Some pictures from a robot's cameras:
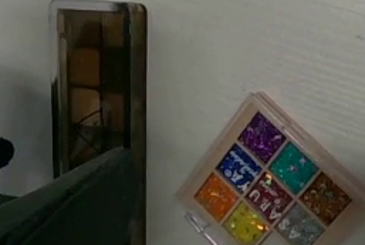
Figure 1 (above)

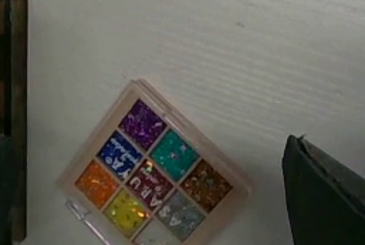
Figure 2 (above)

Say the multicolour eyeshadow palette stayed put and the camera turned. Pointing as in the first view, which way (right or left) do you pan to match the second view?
right
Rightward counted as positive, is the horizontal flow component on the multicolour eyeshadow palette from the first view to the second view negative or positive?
negative
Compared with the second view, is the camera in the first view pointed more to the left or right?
left
